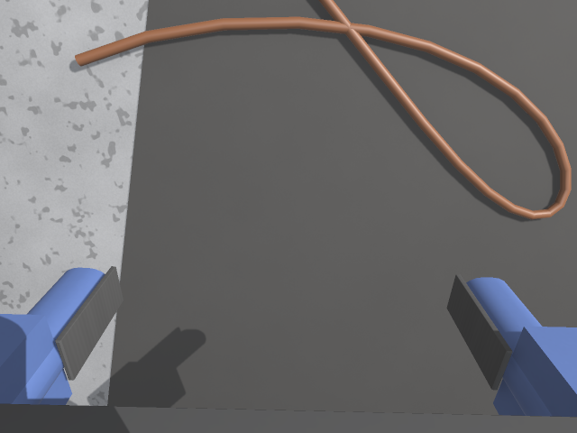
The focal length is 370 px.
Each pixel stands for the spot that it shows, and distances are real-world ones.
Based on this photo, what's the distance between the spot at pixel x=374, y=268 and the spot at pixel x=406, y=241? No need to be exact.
Somewhere around 2 centimeters.
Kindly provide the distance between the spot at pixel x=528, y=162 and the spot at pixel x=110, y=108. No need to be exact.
My estimate is 21 centimeters.
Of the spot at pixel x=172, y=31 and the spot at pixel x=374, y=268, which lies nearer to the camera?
The spot at pixel x=172, y=31, I think.
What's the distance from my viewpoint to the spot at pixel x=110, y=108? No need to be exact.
Roughly 17 centimeters.
